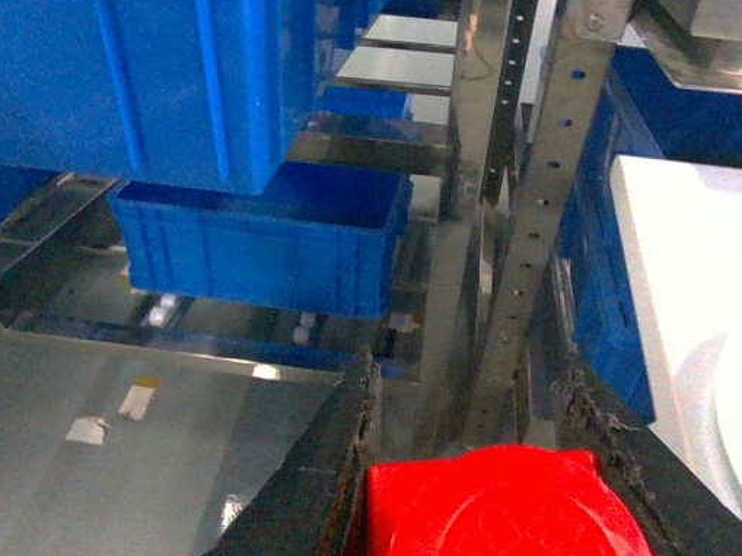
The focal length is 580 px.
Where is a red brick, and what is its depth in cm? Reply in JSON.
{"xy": [499, 521], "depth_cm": 6.2}
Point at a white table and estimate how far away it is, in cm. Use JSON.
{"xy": [696, 240], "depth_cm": 38.9}
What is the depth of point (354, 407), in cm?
8.0
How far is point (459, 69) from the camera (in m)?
0.514
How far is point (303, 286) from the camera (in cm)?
90.1
